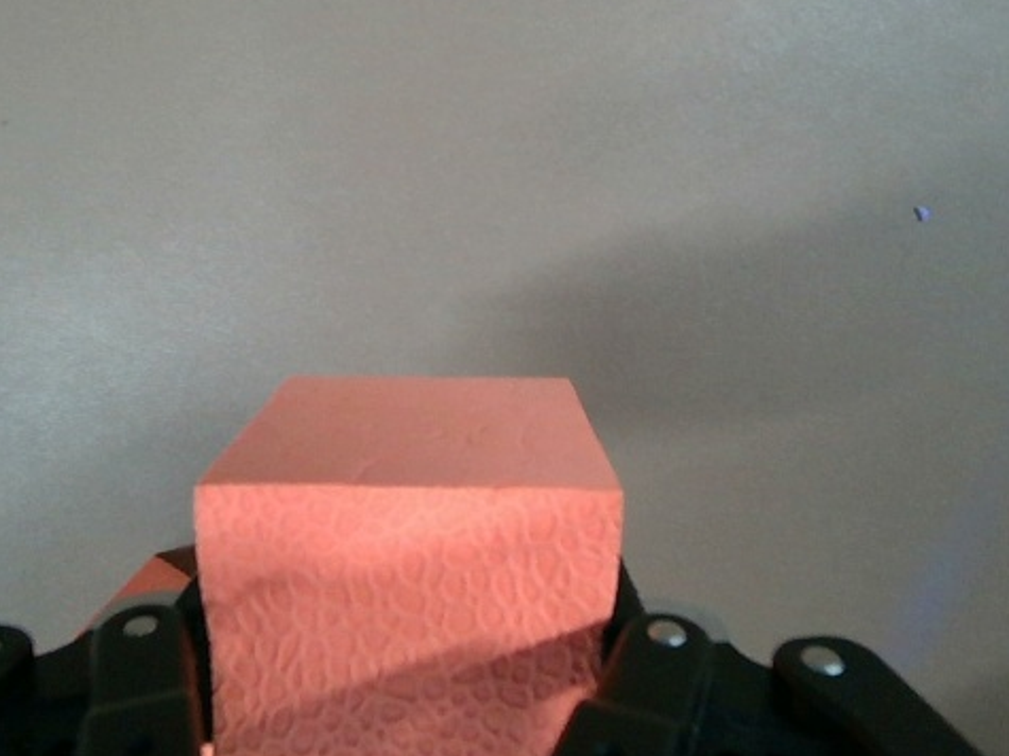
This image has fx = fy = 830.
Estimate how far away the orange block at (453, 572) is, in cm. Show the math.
Real span ≈ 5.9 cm
Opposite edges: (200, 572), (617, 572)
Apparent span = 617 - 200 = 417 px
Depth = focal length × real span / apparent span = 830 × 5.9 / 417 = 11.7 cm
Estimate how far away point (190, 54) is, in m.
0.275
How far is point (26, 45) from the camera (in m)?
0.275
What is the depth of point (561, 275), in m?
0.279
